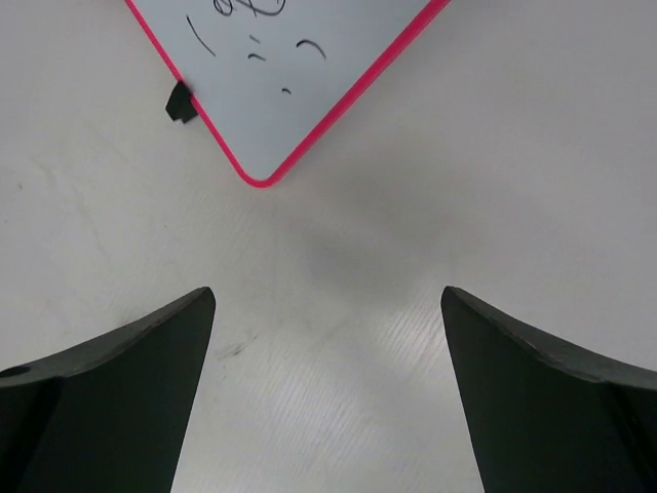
Input: Is the whiteboard at pixel (272, 69) on the gripper's right or left side?
Output: Left.
Input: What forward advance puts the fingertips level with the whiteboard at pixel (272, 69)? Roughly is fine. Write numbers in words.
Output: Seventeen centimetres.
